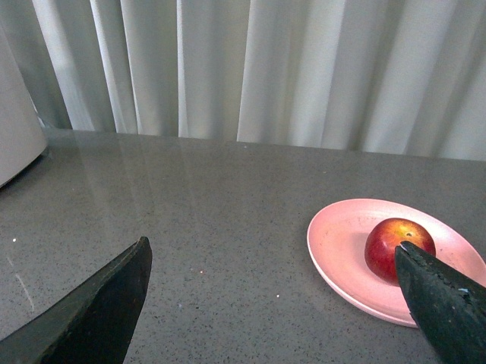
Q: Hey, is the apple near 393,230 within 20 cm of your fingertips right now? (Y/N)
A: N
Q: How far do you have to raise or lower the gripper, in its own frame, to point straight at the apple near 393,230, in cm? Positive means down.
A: 16.2
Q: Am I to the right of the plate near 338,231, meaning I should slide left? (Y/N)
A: N
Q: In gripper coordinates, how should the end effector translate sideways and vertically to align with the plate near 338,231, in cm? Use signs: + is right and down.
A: [14.0, 22.5]
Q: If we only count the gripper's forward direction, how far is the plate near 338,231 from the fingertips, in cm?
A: 29.3
